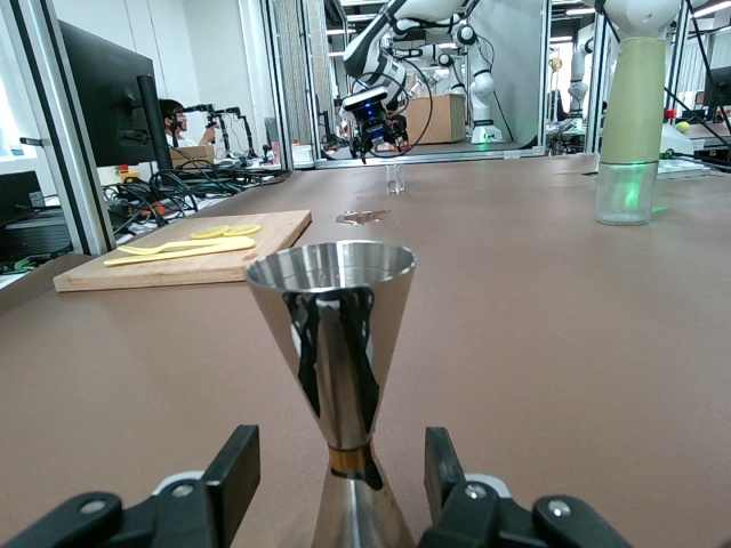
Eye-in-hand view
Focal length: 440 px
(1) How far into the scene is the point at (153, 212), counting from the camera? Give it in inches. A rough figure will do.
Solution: 35in
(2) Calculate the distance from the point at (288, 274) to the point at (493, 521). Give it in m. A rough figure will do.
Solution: 0.08m
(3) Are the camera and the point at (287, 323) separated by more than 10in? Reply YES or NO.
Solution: NO
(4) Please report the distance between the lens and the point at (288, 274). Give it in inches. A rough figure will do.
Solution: 5in
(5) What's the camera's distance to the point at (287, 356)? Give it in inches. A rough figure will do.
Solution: 5in
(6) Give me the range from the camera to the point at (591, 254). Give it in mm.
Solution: 492mm
